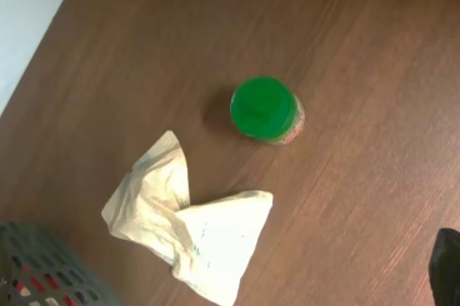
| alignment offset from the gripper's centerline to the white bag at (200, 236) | left by 1.1 in; down by 10.0 in |
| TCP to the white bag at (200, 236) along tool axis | 11.0 in |
